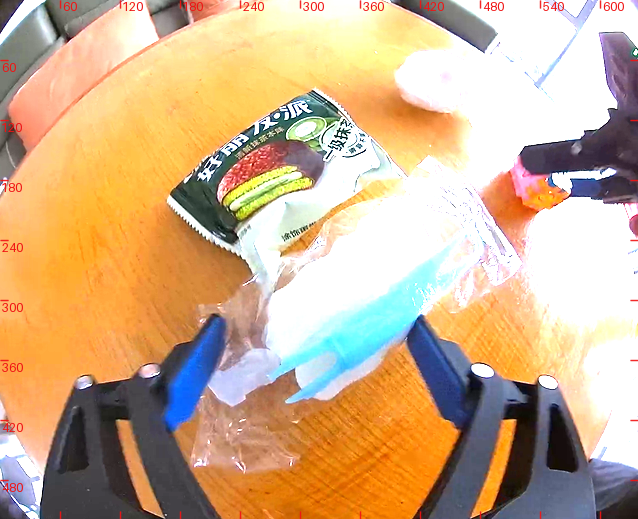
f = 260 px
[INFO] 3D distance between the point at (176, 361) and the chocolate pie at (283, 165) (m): 0.094
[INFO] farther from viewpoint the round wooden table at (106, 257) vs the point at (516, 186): point at (516, 186)
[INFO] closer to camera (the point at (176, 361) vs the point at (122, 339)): point at (176, 361)
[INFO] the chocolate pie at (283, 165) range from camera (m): 0.115
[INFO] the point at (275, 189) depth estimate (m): 0.112
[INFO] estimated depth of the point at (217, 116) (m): 0.155
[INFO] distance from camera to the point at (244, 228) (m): 0.112
